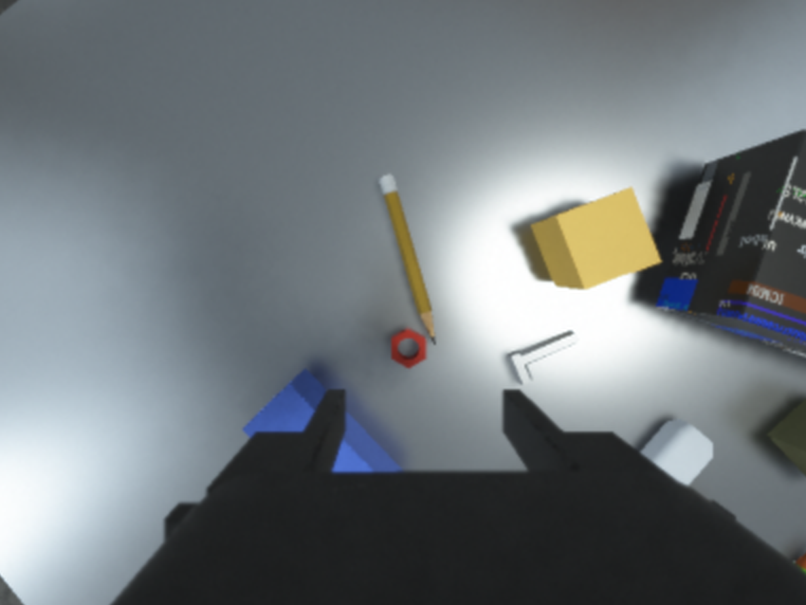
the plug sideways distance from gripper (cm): 14.4 to the right
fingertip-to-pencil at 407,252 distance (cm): 10.2
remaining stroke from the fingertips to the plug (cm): 7.1
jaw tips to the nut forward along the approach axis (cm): 8.3
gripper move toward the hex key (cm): 7.0 to the right, then 0.4 up, then 8.0 forward
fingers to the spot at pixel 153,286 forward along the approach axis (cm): 9.2
